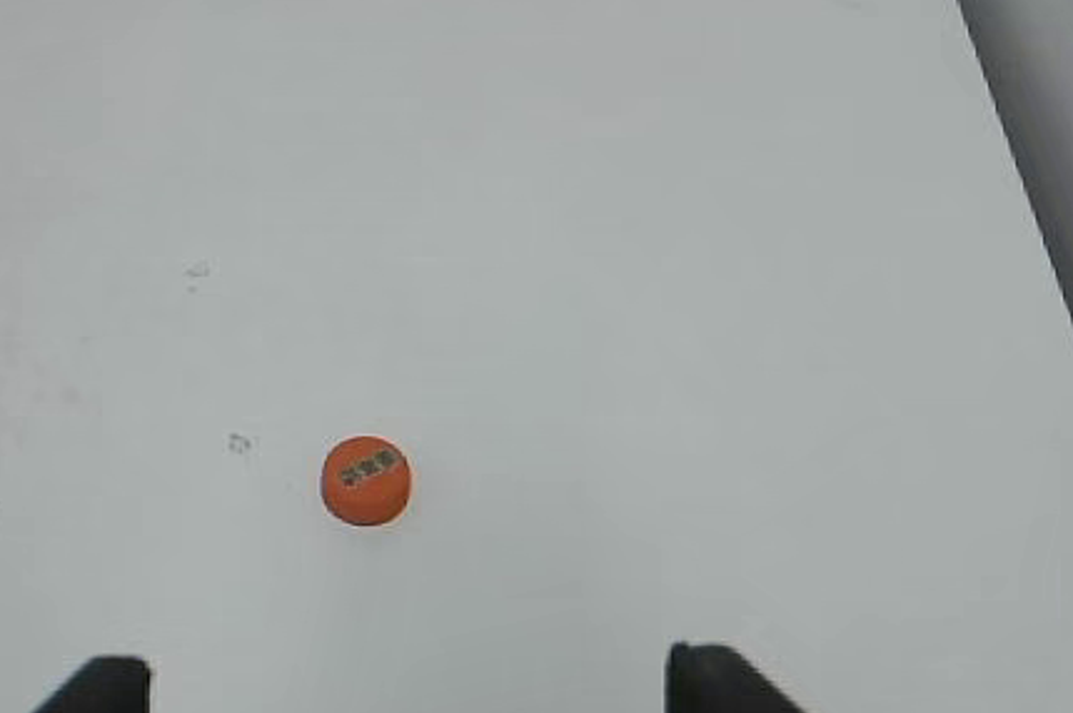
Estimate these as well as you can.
Q1. Assess: is the cap @ (368, 477) too wide for a finger spread of 7cm?
A) No
B) Yes
A1. A)

Q2. Which horizontal direction must the cap @ (368, 477) itself travel to be centred in the picture?
A) left
B) right
A2. B)

